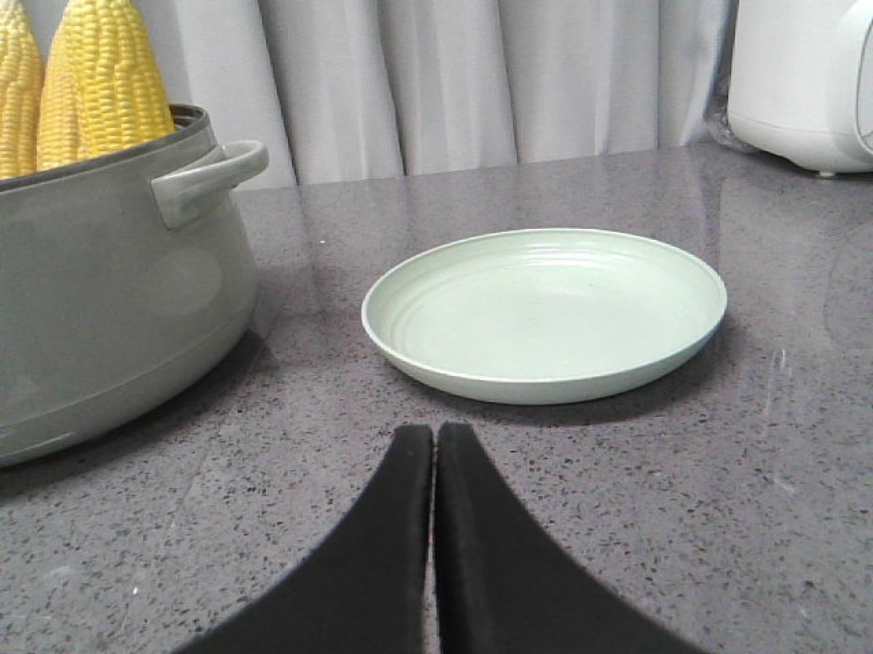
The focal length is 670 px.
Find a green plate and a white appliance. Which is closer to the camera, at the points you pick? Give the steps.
Green plate: at (546, 311), depth: about 40.4 cm
White appliance: at (805, 75), depth: about 55.3 cm
Depths: 40.4 < 55.3
Closer to the camera: green plate
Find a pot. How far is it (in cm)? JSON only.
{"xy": [111, 314], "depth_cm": 30.2}
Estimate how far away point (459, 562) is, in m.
0.077
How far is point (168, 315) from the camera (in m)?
0.324
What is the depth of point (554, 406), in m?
0.323
